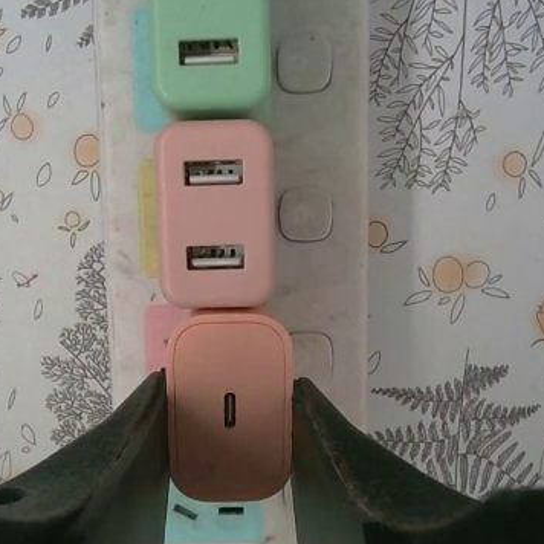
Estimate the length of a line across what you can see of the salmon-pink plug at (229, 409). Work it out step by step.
Real span ≈ 4.3 cm
Edges: (229, 312), (229, 500)
Apparent span = 500 − 312 = 188 px
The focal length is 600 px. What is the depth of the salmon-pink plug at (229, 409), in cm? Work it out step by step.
Depth = focal length × real span ÷ apparent span = 600 × 4.3 ÷ 188 = 13.7 cm
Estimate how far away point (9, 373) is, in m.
0.23
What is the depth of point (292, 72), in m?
0.17
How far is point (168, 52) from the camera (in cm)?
12.6
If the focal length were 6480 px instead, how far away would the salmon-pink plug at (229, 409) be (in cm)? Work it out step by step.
Depth = focal length × real span ÷ apparent span = 6480 × 4.3 ÷ 188 = 148.2 cm
